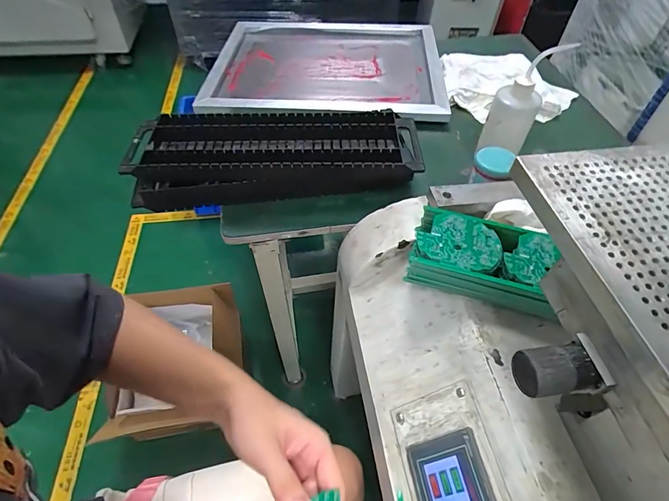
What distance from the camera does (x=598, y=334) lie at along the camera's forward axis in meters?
0.290

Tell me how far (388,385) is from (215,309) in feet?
2.203

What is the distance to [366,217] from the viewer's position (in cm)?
63.1

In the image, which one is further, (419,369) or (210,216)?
(210,216)

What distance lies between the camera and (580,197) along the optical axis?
1.103 ft

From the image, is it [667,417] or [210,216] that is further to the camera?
[210,216]

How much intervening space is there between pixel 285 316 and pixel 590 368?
650mm

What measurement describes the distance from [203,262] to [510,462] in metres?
1.337

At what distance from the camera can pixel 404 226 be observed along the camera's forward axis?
57.4cm

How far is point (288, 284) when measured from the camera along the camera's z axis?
4.281 ft

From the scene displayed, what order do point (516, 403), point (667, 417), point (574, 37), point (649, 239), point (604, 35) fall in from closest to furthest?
1. point (667, 417)
2. point (649, 239)
3. point (516, 403)
4. point (604, 35)
5. point (574, 37)

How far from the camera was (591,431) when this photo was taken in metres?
0.363

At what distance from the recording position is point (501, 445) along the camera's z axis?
0.397 metres

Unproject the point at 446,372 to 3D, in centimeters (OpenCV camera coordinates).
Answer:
(13.5, 14.6, 47.2)

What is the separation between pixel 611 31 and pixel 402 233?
124.5cm

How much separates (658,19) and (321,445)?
5.069 ft

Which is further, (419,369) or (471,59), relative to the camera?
(471,59)

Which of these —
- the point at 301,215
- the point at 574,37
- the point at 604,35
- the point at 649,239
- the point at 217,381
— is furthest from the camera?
the point at 574,37

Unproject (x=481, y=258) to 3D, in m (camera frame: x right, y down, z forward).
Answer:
(0.177, 0.009, 0.472)

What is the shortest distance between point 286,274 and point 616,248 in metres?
1.056

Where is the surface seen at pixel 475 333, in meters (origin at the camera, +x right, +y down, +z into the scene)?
(0.167, 0.098, 0.464)

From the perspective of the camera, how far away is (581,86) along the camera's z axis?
1.418 metres

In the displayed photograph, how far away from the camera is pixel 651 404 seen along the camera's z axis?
25.4cm
